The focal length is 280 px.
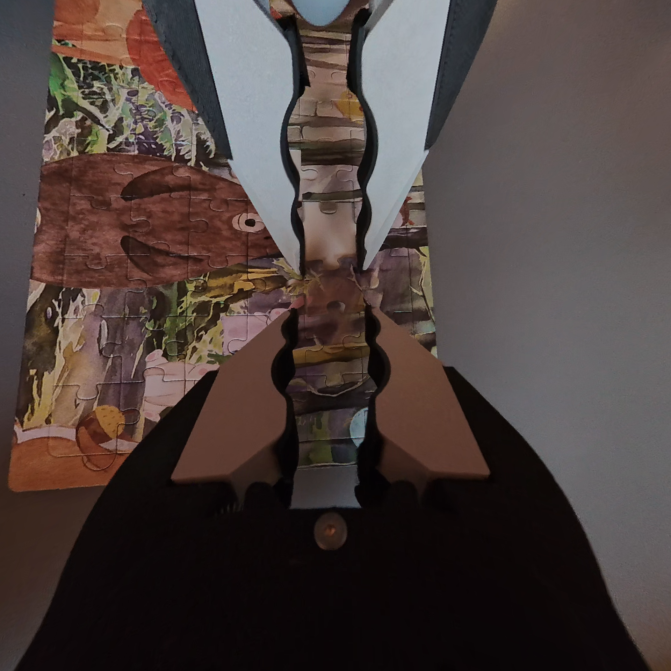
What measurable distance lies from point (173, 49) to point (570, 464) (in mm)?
252

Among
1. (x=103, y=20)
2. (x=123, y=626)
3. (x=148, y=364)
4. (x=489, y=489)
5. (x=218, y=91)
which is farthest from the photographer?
(x=103, y=20)

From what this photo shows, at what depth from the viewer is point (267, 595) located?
4.3 cm

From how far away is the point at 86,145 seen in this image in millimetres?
158

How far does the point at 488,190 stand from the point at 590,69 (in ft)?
0.43

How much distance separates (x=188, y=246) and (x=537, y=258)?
209mm

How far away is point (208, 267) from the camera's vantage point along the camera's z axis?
0.15 m

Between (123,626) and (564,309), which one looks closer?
(123,626)

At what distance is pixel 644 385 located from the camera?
172mm

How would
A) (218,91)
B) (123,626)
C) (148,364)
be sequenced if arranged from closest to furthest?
(123,626) → (218,91) → (148,364)

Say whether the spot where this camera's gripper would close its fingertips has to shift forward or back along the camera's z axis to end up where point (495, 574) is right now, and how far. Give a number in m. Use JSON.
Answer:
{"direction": "back", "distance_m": 0.108}

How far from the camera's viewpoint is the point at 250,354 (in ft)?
0.33

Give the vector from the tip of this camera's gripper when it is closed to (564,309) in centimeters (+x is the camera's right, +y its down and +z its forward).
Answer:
(14.3, -0.3, 2.1)

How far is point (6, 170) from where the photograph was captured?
0.497 ft

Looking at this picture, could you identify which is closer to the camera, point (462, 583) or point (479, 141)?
point (462, 583)

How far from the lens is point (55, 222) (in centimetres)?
15.1

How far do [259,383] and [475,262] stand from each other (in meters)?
0.15

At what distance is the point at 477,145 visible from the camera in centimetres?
18.3

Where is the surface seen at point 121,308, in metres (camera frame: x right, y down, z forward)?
(-0.113, -0.014, 0.148)

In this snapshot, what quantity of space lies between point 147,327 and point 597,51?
0.35 m

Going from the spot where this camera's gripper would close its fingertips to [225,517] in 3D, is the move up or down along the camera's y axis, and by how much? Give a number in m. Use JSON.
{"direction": "down", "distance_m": 0.047}

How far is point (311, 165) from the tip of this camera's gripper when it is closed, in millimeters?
92

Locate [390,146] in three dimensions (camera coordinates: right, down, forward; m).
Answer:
(0.021, -0.070, 0.105)

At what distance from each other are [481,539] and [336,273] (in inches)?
5.31

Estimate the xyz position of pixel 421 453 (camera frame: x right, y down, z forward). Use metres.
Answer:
(0.021, 0.028, 0.068)

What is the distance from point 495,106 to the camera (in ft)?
0.62

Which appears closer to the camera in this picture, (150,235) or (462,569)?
(462,569)
